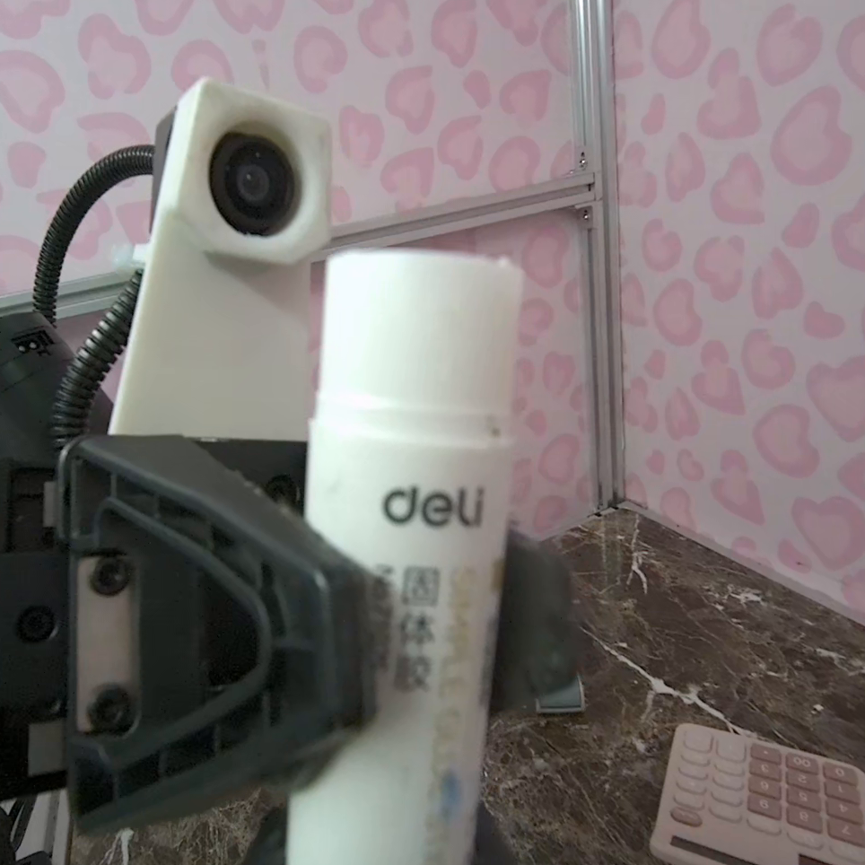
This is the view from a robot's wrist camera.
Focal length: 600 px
Sharing only one half of the picture, left or right, which half would mostly leave out the pink calculator? Left.
Which side of the pink calculator would you tap to send it toward the middle of the picture, right or left? Right.
